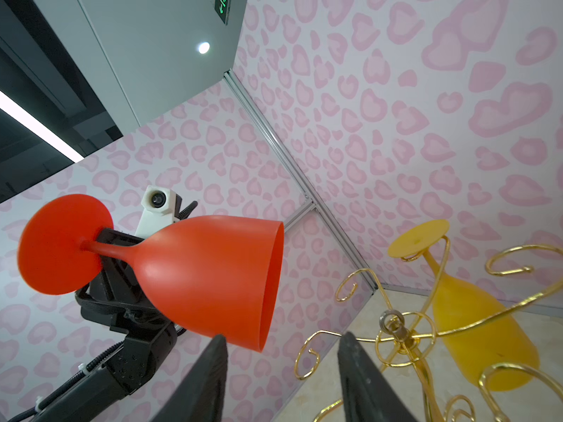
- Which one is more distant from the lens: the spot at pixel column 27, row 345 or the spot at pixel column 36, row 24?
- That would be the spot at pixel column 36, row 24.
- Quick one: depth of the spot at pixel column 20, row 390?
- Somewhere near 58.6 cm.
- Hey, which is nearer the camera, the spot at pixel column 270, row 183 or the spot at pixel column 169, row 194?
- The spot at pixel column 169, row 194, I think.
- Give the depth of the spot at pixel column 136, row 165 relative to the camera.
- 76.6 cm from the camera.
- what depth is the spot at pixel column 493, row 344 at
- Roughly 25.0 cm.
- What is the Euclidean distance between the spot at pixel column 136, row 165 and the spot at pixel column 20, row 390?
- Estimated: 61.6 cm.
- Estimate, in the real 3D scene, the distance from the spot at pixel column 169, row 194 to the spot at pixel column 27, row 345.
- 68.8 cm or so.
